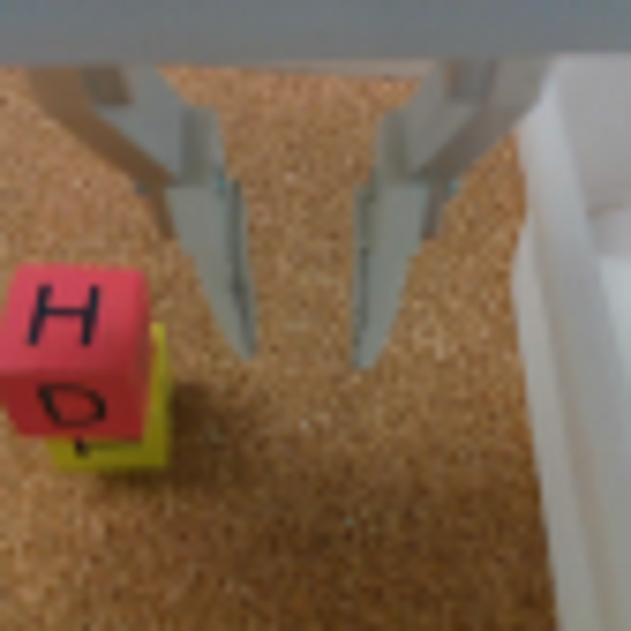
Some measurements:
Looking at this photo, what's the depth of the point at column 604, row 356?
[A] 16.8 centimetres
[B] 24.8 centimetres
[A] 16.8 centimetres
Which one is farther, camera-wise: the pink block at column 78, row 364 or the point at column 431, row 431?
[A] the point at column 431, row 431
[B] the pink block at column 78, row 364
[A] the point at column 431, row 431
At what distance from the camera does the cork tabletop at column 356, row 529 appear?
[A] 24.7 centimetres
[B] 34.8 centimetres
[A] 24.7 centimetres
Under 16 centimetres from the camera, the point at column 386, row 409?
[A] No
[B] Yes
[A] No
Could you estimate how far the point at column 477, row 544 is from the camera?
[A] 101.1 centimetres
[B] 24.6 centimetres
[C] 49.9 centimetres
[B] 24.6 centimetres
